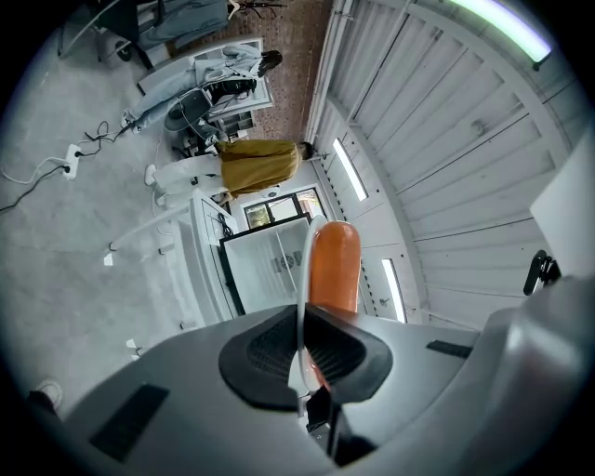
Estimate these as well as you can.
> Tell me whether pixel (x=321, y=161) is closer to the camera than pixel (x=248, y=119). Format: JSON
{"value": false}
> Tell which is farther away: pixel (x=193, y=327) or pixel (x=237, y=121). Format: JSON
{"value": "pixel (x=237, y=121)"}
> Is pixel (x=329, y=264) further away from the camera than pixel (x=235, y=161)? Format: JSON
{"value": false}
> From the camera, how far is pixel (x=390, y=260)? I need it in meters. Format: JSON
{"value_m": 1.89}
> Give an estimate of the distance between pixel (x=321, y=161) and pixel (x=235, y=161). I need it in meters. Format: JSON
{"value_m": 3.37}
> Quick check: how far is pixel (x=390, y=260) from pixel (x=237, y=121)? I need it in meters. Format: JSON
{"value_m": 3.59}
> Can you measure pixel (x=329, y=264) to pixel (x=248, y=119)? I need it in meters. Format: JSON
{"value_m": 3.20}
